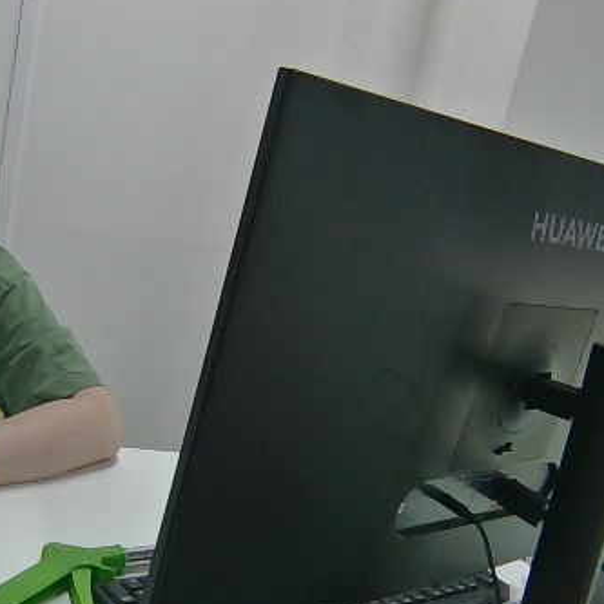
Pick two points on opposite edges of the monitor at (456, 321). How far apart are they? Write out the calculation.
True span ≈ 31.2 cm
Edges: (385, 594), (506, 134)
Span in pixels = √((506 - 385)² + (594 - 134)²) = 476 px
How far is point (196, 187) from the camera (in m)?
2.271
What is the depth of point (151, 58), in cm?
214.8
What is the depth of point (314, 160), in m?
0.407
